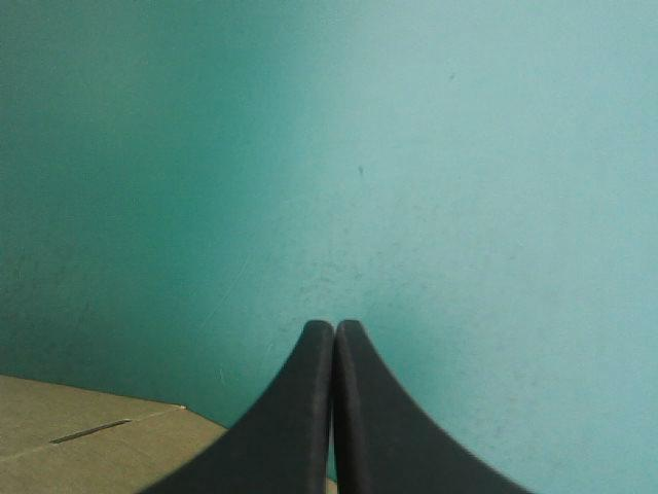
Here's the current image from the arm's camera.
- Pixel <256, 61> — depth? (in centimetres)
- Maybe 35.8 centimetres.
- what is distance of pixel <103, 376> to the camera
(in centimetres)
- Close to 32.3 centimetres.
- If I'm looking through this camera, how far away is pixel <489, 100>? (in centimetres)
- 33.7 centimetres.
